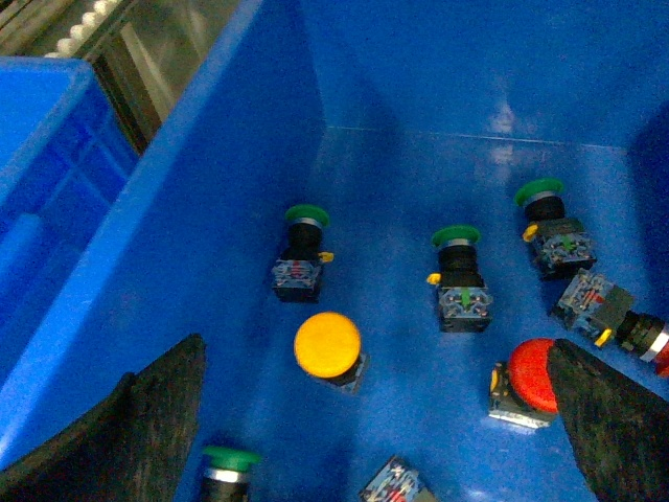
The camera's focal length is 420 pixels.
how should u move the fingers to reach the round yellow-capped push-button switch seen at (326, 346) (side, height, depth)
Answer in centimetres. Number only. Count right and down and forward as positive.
(-1.3, 9.6, 10.5)
